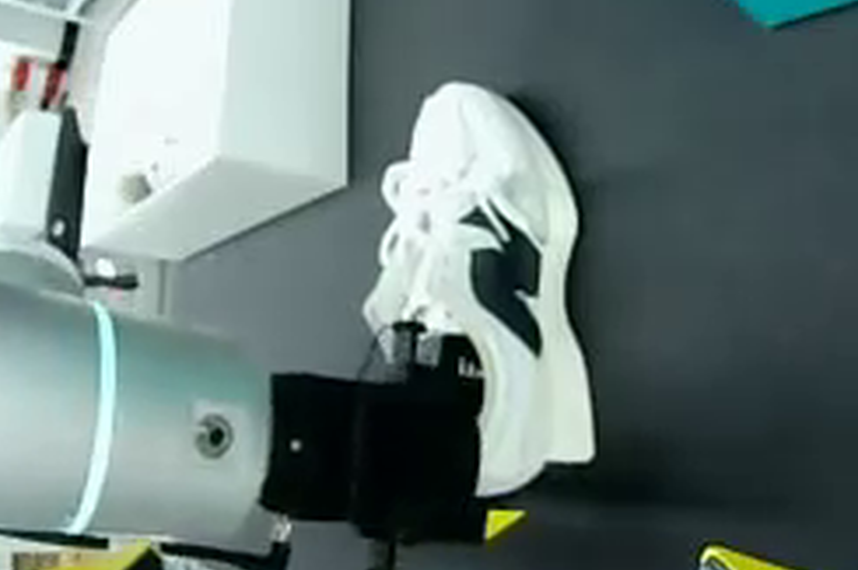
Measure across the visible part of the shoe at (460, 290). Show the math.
Actual size ≈ 13.0 cm
Edge pixels: (367, 297), (566, 283)
Size in pixels = √((566 - 367)² + (297 - 283)²) = 199 px
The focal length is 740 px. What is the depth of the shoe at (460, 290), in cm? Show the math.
Depth = focal length · actual size / size in pixels = 740 · 13.0 / 199 = 48.3 cm
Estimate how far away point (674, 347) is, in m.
0.431
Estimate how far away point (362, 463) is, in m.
0.334
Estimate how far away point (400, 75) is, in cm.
64.9
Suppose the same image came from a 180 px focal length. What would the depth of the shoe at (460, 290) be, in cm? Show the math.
Depth = focal length · actual size / size in pixels = 180 · 13.0 / 199 = 11.8 cm
